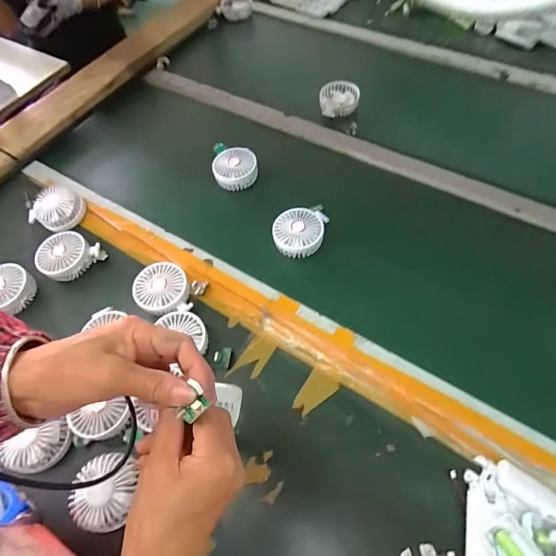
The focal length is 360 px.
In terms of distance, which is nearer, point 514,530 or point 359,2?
point 514,530

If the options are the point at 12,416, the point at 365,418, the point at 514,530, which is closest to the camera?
the point at 12,416

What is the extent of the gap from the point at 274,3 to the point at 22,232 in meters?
0.86

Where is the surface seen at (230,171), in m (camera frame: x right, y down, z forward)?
(-0.095, -0.210, 0.718)

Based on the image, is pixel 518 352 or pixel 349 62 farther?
pixel 349 62

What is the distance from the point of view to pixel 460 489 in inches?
18.00

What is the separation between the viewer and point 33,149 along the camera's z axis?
860mm

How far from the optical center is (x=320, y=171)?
0.84m

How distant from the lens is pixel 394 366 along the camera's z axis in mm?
534

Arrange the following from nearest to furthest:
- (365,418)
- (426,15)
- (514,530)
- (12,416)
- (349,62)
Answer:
(12,416), (514,530), (365,418), (426,15), (349,62)

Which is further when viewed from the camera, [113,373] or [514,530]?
[514,530]

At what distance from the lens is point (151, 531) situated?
0.21m

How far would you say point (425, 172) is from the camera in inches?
27.80

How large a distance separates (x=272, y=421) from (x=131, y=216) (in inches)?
18.86

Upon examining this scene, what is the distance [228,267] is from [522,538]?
1.745 ft

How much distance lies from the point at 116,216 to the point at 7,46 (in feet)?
2.85

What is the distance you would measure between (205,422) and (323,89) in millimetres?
721

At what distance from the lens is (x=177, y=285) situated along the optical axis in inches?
23.61

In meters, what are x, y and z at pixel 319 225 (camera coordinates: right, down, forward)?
(0.071, -0.090, 0.614)

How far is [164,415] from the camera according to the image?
27.3 cm

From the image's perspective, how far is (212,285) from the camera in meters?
0.63

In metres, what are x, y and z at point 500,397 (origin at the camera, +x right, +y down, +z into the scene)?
(0.346, 0.185, 0.558)

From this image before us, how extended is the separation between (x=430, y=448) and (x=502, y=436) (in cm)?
9.2
